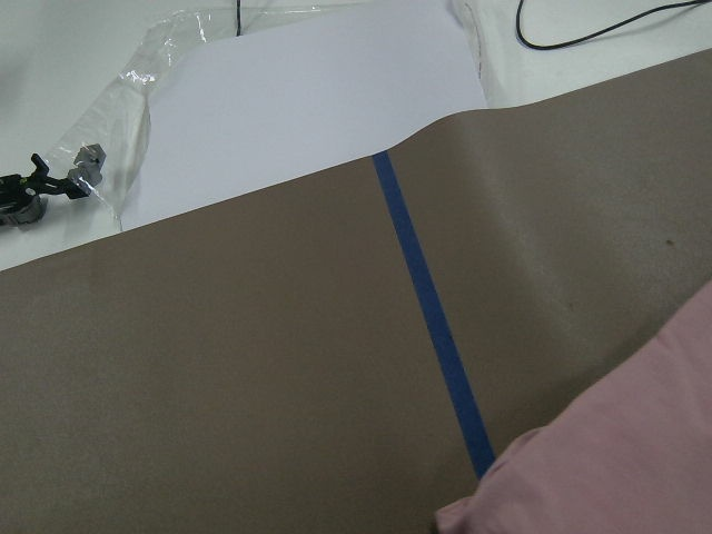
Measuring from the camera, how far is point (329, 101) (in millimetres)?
499

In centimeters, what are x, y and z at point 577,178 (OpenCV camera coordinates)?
(12.2, -5.0, 28.5)

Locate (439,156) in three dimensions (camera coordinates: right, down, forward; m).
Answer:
(0.050, -0.069, 0.313)

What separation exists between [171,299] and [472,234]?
0.176 metres

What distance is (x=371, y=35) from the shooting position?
0.536 meters

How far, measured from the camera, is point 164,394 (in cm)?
27.2

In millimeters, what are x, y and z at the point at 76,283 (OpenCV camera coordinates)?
(-176, 8, 324)

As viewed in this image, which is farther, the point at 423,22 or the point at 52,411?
the point at 423,22

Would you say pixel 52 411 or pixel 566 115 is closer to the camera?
pixel 52 411

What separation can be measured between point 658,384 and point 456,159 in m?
0.160

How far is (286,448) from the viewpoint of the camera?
9.59 inches

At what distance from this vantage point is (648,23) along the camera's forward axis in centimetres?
48.9

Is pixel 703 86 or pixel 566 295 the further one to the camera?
pixel 703 86

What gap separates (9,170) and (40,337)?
0.351 meters

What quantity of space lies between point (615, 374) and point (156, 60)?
0.580m

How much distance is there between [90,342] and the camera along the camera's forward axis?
0.982 feet

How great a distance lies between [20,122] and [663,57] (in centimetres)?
68.5

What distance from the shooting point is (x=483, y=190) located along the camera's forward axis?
293 millimetres

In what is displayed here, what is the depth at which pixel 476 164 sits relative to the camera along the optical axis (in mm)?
303

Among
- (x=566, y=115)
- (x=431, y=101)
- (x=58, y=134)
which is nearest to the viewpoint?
(x=566, y=115)

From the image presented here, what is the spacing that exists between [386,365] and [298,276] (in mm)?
75

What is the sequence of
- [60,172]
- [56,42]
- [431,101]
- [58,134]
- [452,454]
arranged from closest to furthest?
[452,454] → [431,101] → [60,172] → [58,134] → [56,42]

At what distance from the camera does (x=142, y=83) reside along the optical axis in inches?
22.81
